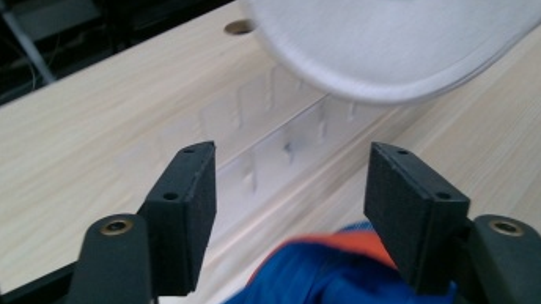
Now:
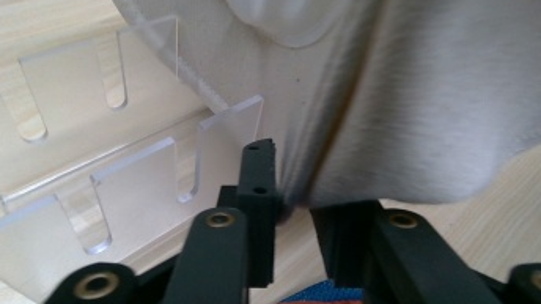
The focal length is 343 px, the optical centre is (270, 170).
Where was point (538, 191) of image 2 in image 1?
[496, 155]
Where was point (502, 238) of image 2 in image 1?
[467, 191]
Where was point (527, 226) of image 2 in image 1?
[487, 180]
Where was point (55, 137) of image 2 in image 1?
hidden
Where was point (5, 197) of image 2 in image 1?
hidden
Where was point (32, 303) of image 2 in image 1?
hidden
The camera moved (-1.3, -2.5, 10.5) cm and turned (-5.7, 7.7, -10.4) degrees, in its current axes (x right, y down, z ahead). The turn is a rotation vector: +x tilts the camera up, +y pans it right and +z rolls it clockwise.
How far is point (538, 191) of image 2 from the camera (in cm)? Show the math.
Same point in image 1: (496, 155)
Lens distortion: small
With the camera's turn undone = (496, 155) rotated by (5.7, -7.7, 10.4) degrees = (438, 157)
Shift in x = 438 − 538 = -100 px
Pixels from centre = 438 − 270 = 168 px
Depth = (focal length × move right − pixels from centre × move ahead) ÷ shift = (343 × (-1.3) − 168 × 10.5) ÷ (-100) = (-445.9 − 1764) ÷ (-100) = -2209.9 ÷ (-100) = 22.1 cm
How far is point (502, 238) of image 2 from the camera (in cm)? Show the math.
Same point in image 1: (467, 191)
Lens distortion: small
With the camera's turn undone = (467, 191) rotated by (5.7, -7.7, 10.4) degrees = (406, 186)
Shift in x = 406 − 502 = -96 px
Pixels from centre = 406 − 270 = 136 px
Depth = (focal length × move right − pixels from centre × move ahead) ÷ shift = (343 × (-1.3) − 136 × 10.5) ÷ (-96) = (-445.9 − 1428) ÷ (-96) = -1873.9 ÷ (-96) = 19.5 cm
